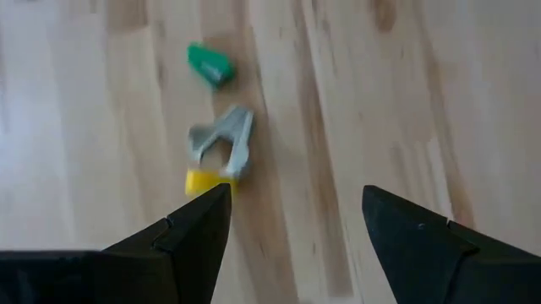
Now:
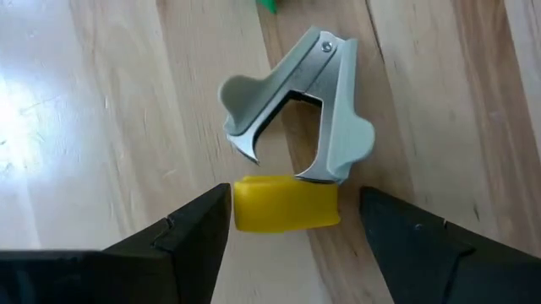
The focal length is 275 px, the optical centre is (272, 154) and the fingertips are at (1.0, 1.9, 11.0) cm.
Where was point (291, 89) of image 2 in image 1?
[221, 132]
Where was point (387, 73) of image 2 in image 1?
[269, 125]
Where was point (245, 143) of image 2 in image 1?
[198, 153]
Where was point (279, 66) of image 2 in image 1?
[216, 120]
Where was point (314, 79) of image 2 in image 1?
[232, 127]
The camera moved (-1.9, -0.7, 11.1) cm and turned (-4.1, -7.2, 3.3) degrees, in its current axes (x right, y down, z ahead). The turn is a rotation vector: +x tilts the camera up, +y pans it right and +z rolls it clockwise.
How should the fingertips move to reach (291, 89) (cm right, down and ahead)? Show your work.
Same point in image 1: (221, 132)
Lens distortion: small
With the camera's turn undone = (221, 132) rotated by (4.1, 7.2, -3.3) degrees = (254, 115)
Parallax in x = 254 - 291 = -37 px
Pixels from centre = 254 - 272 = -18 px
Depth = (focal length * move right - pixels from centre * move ahead) / parallax = (275 * (-1.9) - (-18) * 11.1) / (-37) = (-522.5 - (-199.8)) / (-37) = -322.7 / (-37) = 8.7 cm
Right of the camera = (x - centre x) * depth / focal length = (291 - 272) * 8.7 / 275 = 0.6 cm
Down from the camera = (y - centre y) * depth / focal length = (89 - 154) * 8.7 / 275 = -2.1 cm
Offset = (right, down, depth) - fingertips = (0.6, -2.1, 8.7) - (1.0, 1.9, 11.0) = (-0.4, -4.0, -2.3) cm
Between the fingers? no
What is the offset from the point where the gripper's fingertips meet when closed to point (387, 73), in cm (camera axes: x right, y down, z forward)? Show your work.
Same point in image 1: (269, 125)
Lens distortion: small
With the camera's turn undone = (269, 125) rotated by (4.1, 7.2, -3.3) degrees = (302, 104)
Parallax in x = 302 - 387 = -85 px
Pixels from centre = 302 - 272 = 30 px
Depth = (focal length * move right - pixels from centre * move ahead) / parallax = (275 * (-1.9) - 30 * 11.1) / (-85) = (-522.5 - 333) / (-85) = -855.5 / (-85) = 10.1 cm
Right of the camera = (x - centre x) * depth / focal length = (387 - 272) * 10.1 / 275 = 4.2 cm
Down from the camera = (y - centre y) * depth / focal length = (73 - 154) * 10.1 / 275 = -3.0 cm
Offset = (right, down, depth) - fingertips = (4.2, -3.0, 10.1) - (1.0, 1.9, 11.0) = (3.2, -4.9, -0.9) cm
Between the fingers? no
